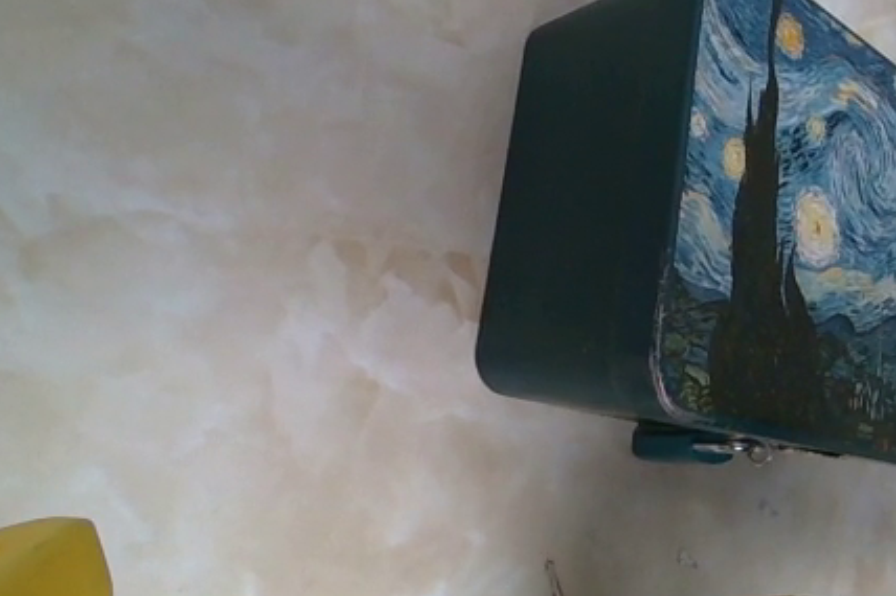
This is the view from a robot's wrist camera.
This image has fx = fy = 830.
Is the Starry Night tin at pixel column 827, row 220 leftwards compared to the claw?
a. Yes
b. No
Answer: b
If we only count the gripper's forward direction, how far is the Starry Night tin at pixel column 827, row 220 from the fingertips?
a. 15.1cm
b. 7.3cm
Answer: a
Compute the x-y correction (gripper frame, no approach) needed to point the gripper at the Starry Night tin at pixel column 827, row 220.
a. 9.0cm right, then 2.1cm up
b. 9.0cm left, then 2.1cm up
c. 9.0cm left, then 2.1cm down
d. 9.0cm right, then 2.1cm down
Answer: d
